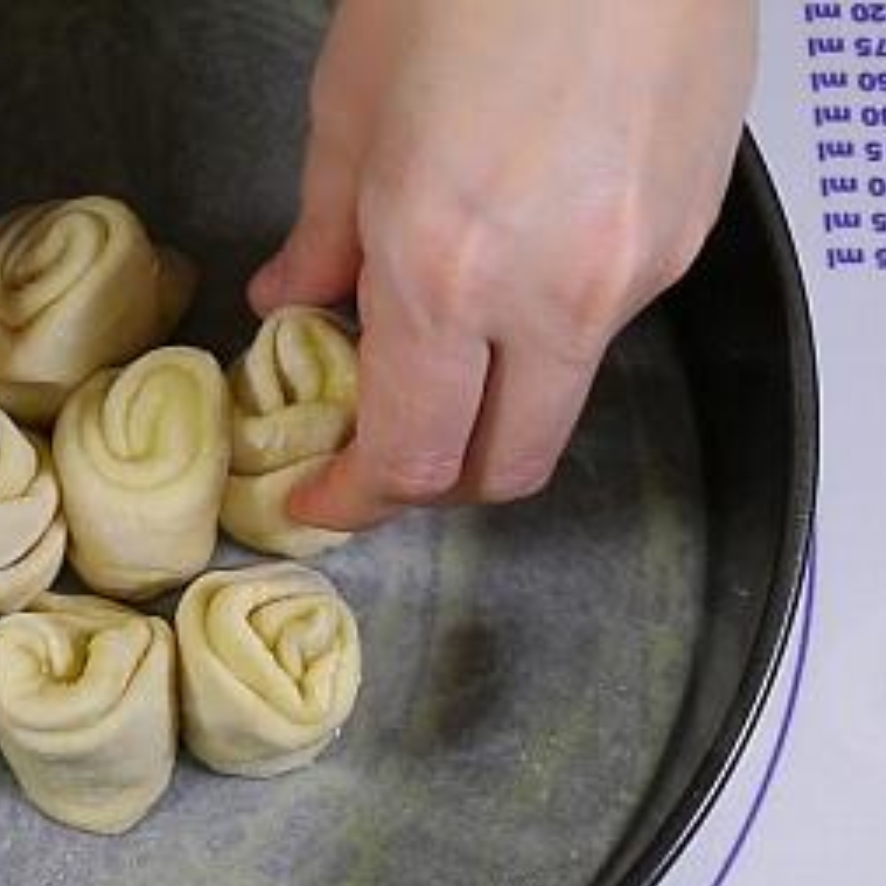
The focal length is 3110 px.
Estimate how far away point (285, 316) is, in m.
0.573
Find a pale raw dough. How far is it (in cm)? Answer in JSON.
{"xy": [145, 471], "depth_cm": 57.0}
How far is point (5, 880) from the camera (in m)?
0.575
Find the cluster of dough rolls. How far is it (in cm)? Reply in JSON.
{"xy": [78, 513], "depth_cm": 57.6}
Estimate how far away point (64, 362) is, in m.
0.586
